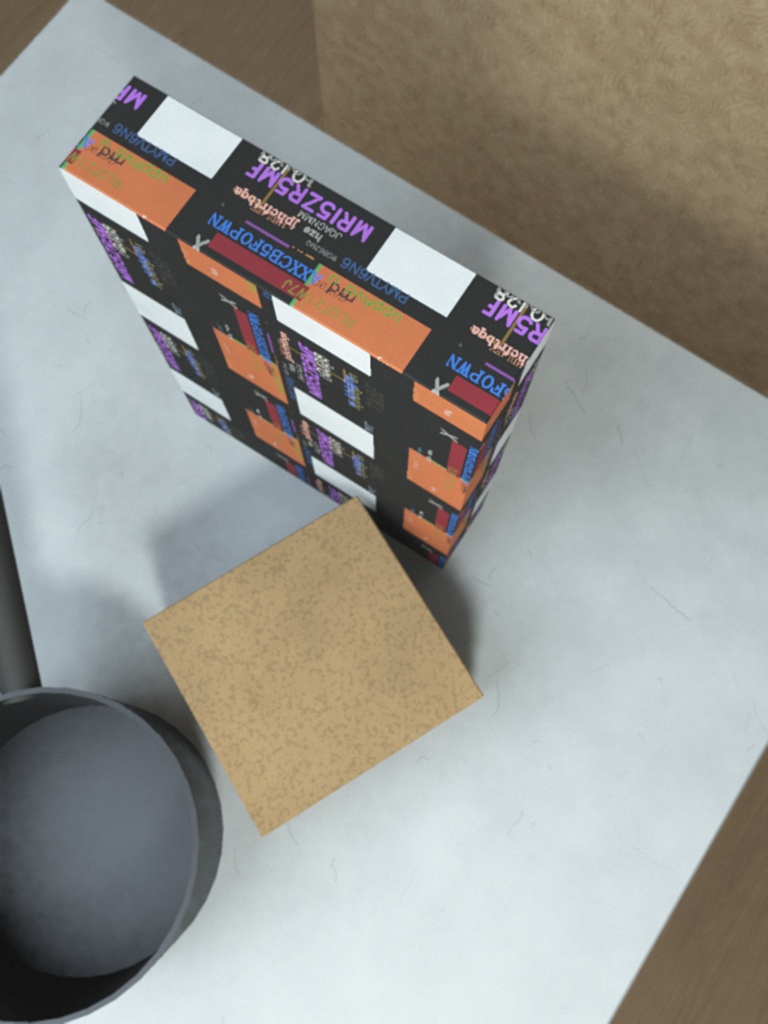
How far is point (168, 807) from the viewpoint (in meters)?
0.60

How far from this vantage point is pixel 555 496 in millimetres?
650

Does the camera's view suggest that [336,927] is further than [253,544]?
No

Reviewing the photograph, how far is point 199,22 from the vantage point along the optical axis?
1.66m

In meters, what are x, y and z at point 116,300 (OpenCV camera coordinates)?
(-0.191, -0.151, 0.686)

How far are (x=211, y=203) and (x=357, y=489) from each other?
0.756ft

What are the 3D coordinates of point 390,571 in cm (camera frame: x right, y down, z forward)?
(0.4, 3.4, 55.3)

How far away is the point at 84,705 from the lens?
0.61 meters

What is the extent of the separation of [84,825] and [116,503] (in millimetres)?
207

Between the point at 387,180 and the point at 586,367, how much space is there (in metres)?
0.20

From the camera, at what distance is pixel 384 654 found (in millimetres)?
542

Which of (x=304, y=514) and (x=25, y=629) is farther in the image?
(x=304, y=514)

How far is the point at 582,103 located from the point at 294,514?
586mm

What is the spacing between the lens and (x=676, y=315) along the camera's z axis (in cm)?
119.1

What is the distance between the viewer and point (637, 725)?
24.14 inches

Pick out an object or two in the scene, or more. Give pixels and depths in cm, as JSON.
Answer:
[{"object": "box", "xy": [311, 664], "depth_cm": 54.0}]

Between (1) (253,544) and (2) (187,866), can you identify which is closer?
(2) (187,866)

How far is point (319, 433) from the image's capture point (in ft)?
1.69
